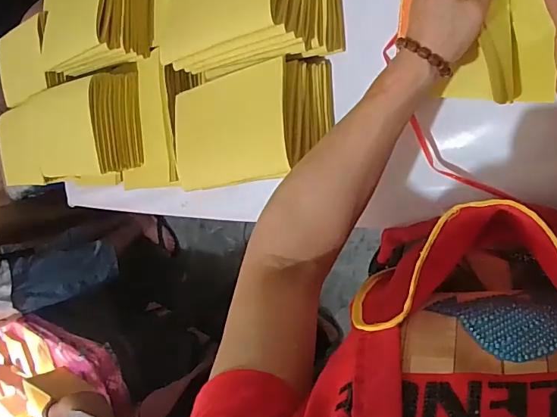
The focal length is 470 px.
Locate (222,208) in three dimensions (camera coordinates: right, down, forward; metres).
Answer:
(-0.075, 0.000, 0.623)

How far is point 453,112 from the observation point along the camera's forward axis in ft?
1.381

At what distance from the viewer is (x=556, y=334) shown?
20.3 centimetres

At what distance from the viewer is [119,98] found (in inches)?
21.27

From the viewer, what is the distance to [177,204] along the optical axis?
2.130 feet

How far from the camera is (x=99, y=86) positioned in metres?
0.513

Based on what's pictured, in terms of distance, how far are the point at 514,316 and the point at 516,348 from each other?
23 millimetres

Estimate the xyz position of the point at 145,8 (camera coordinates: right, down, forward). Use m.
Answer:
(-0.177, -0.231, 0.516)

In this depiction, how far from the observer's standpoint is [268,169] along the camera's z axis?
18.03 inches

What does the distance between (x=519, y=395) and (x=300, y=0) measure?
0.382 metres

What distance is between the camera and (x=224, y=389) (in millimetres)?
266

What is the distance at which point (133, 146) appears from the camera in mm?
562

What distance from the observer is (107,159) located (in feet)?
1.748

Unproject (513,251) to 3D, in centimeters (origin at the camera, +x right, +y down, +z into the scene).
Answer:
(16.7, 3.3, 30.4)
